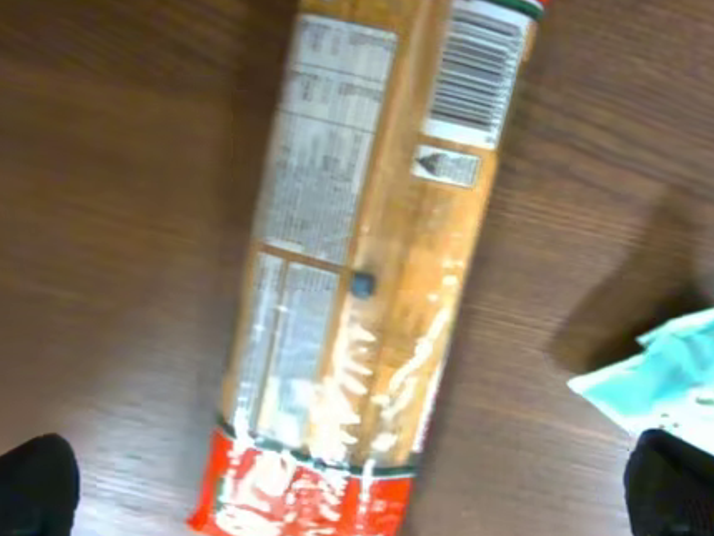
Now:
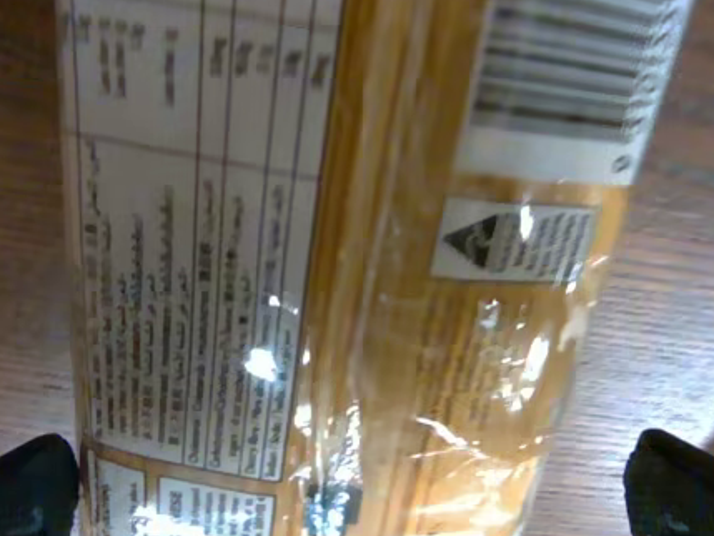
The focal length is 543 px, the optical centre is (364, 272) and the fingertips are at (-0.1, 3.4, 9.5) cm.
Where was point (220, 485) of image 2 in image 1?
[317, 266]
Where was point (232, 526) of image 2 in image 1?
[320, 288]
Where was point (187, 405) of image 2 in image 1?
[307, 226]
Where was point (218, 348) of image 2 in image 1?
[325, 201]
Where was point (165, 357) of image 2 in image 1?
[302, 204]
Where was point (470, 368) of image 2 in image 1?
[427, 220]
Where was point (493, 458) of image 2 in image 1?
[437, 268]
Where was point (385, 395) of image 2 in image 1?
[392, 227]
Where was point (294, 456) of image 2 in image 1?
[350, 253]
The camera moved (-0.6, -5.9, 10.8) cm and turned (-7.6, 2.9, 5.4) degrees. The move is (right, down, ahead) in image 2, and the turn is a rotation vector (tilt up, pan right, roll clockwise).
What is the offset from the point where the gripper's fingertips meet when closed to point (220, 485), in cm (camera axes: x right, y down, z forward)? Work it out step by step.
Same point in image 1: (317, 266)
Lens distortion: small
Corrected for the turn = (317, 266) rotated by (7.6, -2.9, -5.4) degrees = (285, 199)
Shift in y = 199 - 485 = -286 px
Pixels from centre = 199 - 272 = -73 px
Depth = (focal length * move down - pixels from centre * move ahead) / shift = (543 * (-5.9) - (-73) * 10.8) / (-286) = (-3203.7 - (-788.4)) / (-286) = -2415.3 / (-286) = 8.4 cm
Right of the camera = (x - centre x) * depth / focal length = (220 - 364) * 8.4 / 543 = -2.2 cm
Down from the camera = (y - centre y) * depth / focal length = (485 - 272) * 8.4 / 543 = 3.3 cm
Offset = (right, down, depth) - fingertips = (-2.2, 3.3, 8.4) - (-0.1, 3.4, 9.5) = (-2.1, -0.1, -1.1) cm
Between the fingers? maybe
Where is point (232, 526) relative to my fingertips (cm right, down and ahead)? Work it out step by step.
Same point in image 1: (320, 288)
Lens distortion: small
Corrected for the turn = (320, 288) rotated by (7.6, -2.9, -5.4) degrees = (290, 221)
Shift in y = 221 - 526 = -305 px
Pixels from centre = 221 - 272 = -51 px
Depth = (focal length * move down - pixels from centre * move ahead) / shift = (543 * (-5.9) - (-51) * 10.8) / (-305) = (-3203.7 - (-550.8)) / (-305) = -2652.9 / (-305) = 8.7 cm
Right of the camera = (x - centre x) * depth / focal length = (232 - 364) * 8.7 / 543 = -2.1 cm
Down from the camera = (y - centre y) * depth / focal length = (526 - 272) * 8.7 / 543 = 4.1 cm
Offset = (right, down, depth) - fingertips = (-2.1, 4.1, 8.7) - (-0.1, 3.4, 9.5) = (-2.0, 0.7, -0.8) cm
Between the fingers? maybe
